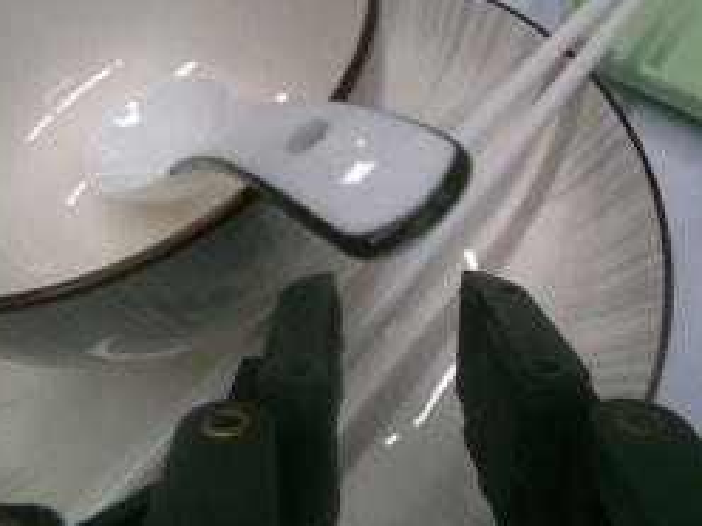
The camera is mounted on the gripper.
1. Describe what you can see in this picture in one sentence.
A white spoon with a dark-edged handle rests in a brown-rimmed bowl on a plate, with a pair of white chopsticks beside the bowl and my dark gripper fingers in the foreground.
2. What's the camera's distance to the spot at pixel 406,165, in mm? Number only.
66
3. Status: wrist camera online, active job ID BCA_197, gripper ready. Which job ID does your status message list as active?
BCA_197
4. Of the plate at 604,244 and the spot at pixel 86,349, which sits deeper in the scene?
plate at 604,244
5. Can you see whether the spot at pixel 428,479 or the spot at pixel 649,108 is farther from the camera?
spot at pixel 649,108
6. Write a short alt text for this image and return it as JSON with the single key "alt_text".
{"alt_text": "Dark gripper fingers near a bowl holding a white spoon, set on a plate with white chopsticks"}
7. What's the 3D distance the plate at 604,244 to the spot at pixel 428,479, in mm? Number only.
65
